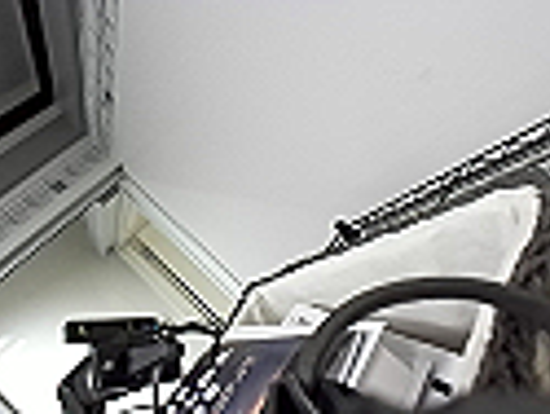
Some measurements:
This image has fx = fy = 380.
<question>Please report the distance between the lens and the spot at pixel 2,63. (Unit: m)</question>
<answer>1.333 metres, roughly.</answer>
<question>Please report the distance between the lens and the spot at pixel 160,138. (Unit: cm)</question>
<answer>Roughly 121.8 centimetres from the viewpoint.</answer>
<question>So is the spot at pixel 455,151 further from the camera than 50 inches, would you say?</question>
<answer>No</answer>
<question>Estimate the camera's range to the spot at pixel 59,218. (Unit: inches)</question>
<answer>It's about 55.6 inches away.</answer>
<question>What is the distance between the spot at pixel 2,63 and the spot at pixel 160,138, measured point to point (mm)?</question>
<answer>The distance is about 711 millimetres.</answer>
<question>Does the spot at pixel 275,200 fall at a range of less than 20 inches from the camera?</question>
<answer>No</answer>
